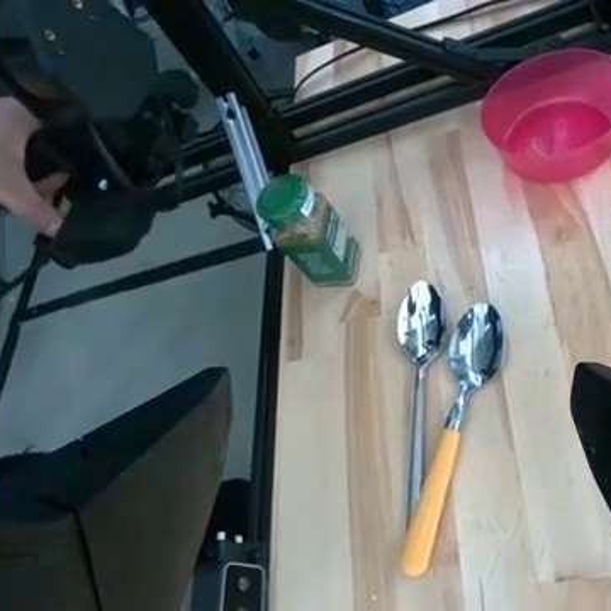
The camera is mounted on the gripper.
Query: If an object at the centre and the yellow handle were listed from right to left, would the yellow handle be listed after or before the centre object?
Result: Before
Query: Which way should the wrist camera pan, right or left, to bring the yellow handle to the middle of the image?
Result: Right
